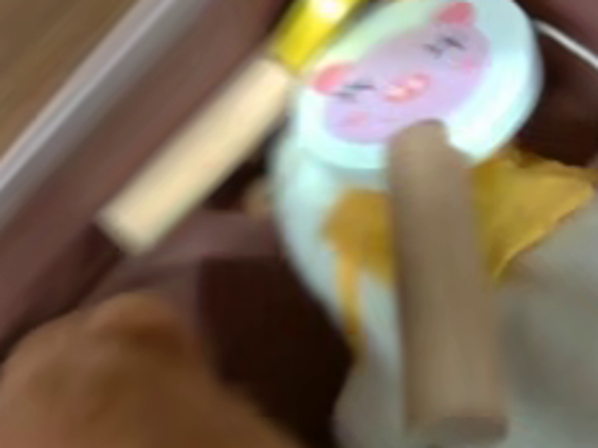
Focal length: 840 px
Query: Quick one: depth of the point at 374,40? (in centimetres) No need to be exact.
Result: 17 centimetres
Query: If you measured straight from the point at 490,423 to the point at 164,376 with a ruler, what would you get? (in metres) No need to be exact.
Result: 0.06 metres
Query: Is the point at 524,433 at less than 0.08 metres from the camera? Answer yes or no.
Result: no
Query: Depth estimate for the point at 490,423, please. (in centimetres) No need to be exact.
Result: 14 centimetres
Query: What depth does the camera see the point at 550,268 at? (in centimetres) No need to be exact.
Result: 15 centimetres
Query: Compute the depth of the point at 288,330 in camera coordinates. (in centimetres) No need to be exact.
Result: 21 centimetres
